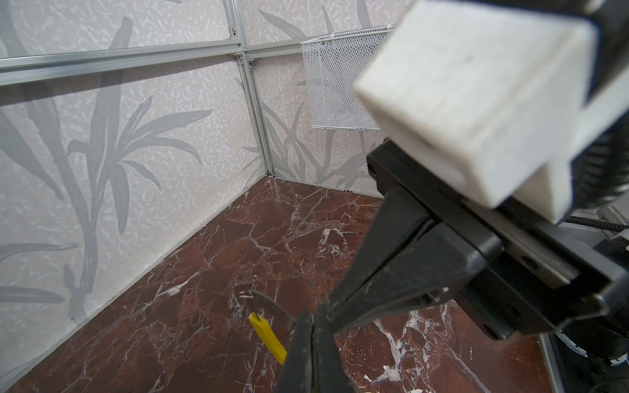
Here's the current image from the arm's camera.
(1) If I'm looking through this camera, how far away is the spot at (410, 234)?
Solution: approx. 9.9 cm
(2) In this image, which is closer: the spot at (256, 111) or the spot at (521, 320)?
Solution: the spot at (521, 320)
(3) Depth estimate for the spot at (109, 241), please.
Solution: approx. 46.3 cm
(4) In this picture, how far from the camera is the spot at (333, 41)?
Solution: approx. 50.6 cm
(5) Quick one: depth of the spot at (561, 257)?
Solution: approx. 7.8 cm
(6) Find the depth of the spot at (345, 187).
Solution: approx. 76.0 cm
